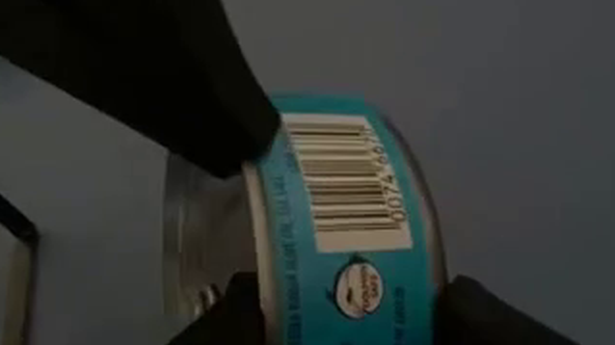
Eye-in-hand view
distance camera to pixel [361, 239] ... 9.5 cm.
nearer item, pixel [363, 130] vs pixel [106, 234] ... Pixel [363, 130].
front-most of the can at [344, 266], pixel [492, 81] ... The can at [344, 266].
deeper of pixel [376, 340] and pixel [43, 137] ... Pixel [43, 137].
spatial distance pixel [376, 340] to the can at [344, 266] ... 1.2 cm.
camera-to-pixel [220, 320] distance ... 8.5 cm.
